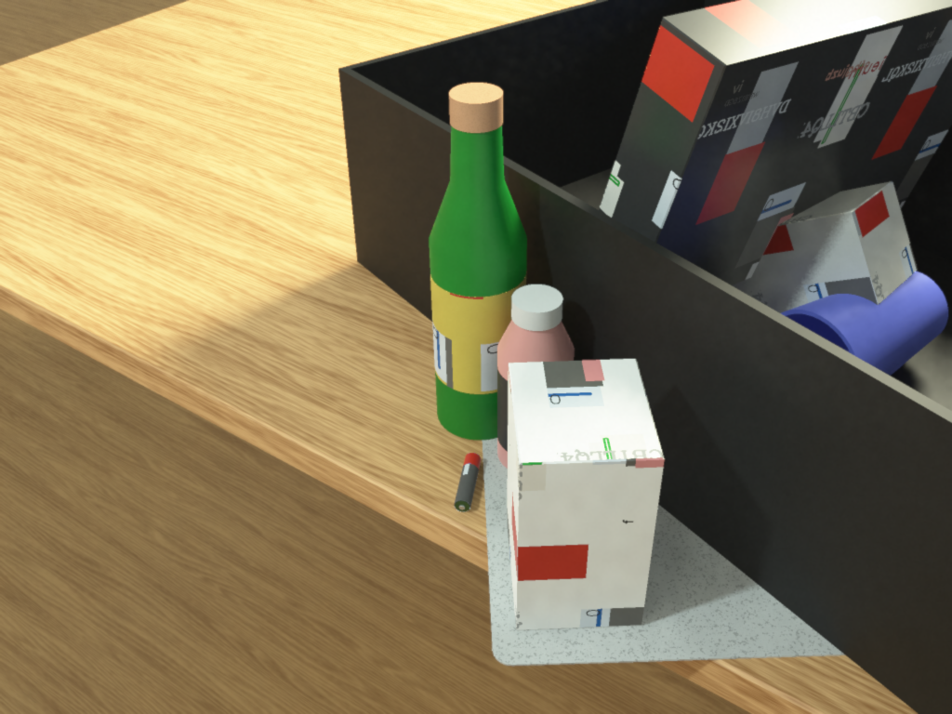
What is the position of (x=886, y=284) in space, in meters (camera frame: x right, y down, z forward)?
(0.274, -0.049, 0.667)

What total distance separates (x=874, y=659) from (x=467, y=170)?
1.113 feet

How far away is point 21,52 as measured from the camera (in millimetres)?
3509

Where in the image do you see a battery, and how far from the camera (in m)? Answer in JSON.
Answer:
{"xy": [467, 482], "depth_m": 0.624}

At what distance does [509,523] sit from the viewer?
58.4cm

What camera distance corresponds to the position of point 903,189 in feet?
2.551

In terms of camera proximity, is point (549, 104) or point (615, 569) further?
point (549, 104)

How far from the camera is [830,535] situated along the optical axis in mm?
505

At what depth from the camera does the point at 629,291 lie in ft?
1.852

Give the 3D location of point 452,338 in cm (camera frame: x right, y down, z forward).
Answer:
(-1.5, -1.1, 62.5)

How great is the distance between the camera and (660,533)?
60.1cm

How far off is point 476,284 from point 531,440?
142mm

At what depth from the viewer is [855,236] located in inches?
25.56

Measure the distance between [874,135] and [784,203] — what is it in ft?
0.266

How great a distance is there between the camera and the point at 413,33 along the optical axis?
131.0 cm

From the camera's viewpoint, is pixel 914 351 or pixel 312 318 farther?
pixel 312 318

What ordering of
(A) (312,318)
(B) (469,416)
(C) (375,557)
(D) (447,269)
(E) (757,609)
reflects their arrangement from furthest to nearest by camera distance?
(C) (375,557) > (A) (312,318) > (B) (469,416) > (D) (447,269) > (E) (757,609)

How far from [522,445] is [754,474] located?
0.140 m
